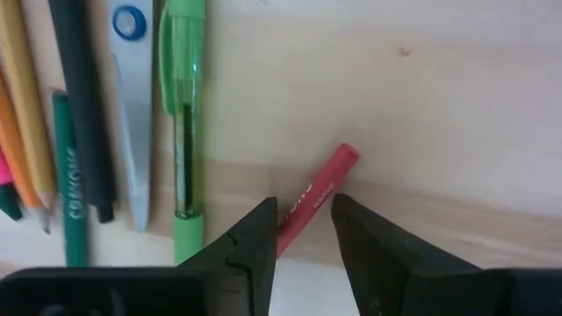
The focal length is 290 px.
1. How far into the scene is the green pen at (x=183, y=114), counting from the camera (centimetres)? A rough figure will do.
About 9 centimetres.
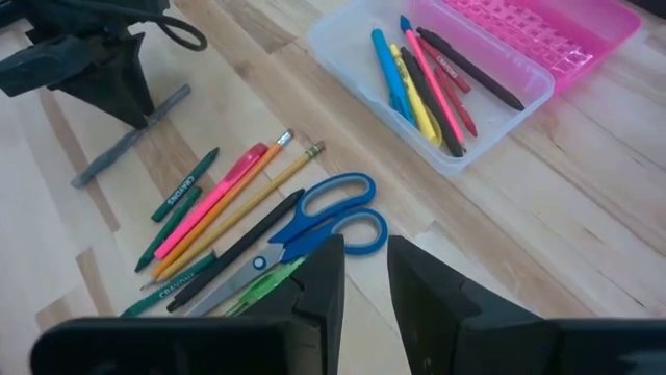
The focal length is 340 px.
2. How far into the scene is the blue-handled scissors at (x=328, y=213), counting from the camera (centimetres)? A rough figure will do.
About 29 centimetres.
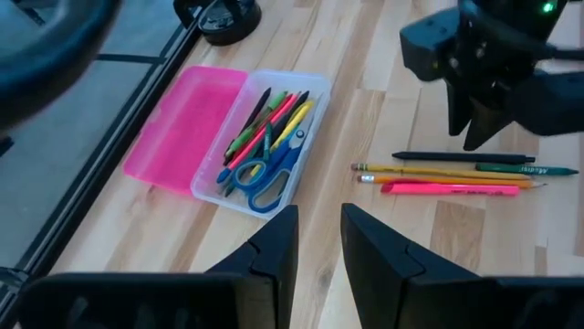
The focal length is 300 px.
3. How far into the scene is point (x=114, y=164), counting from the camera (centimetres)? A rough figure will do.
About 50 centimetres.
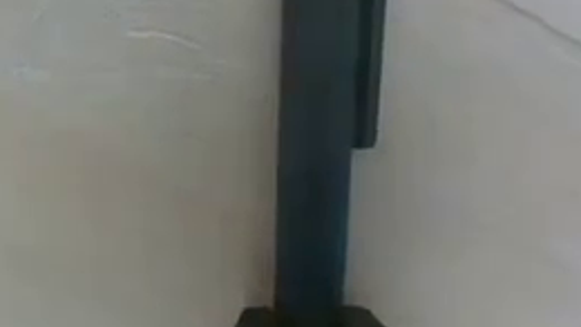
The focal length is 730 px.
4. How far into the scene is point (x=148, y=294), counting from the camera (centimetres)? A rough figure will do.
About 10 centimetres.
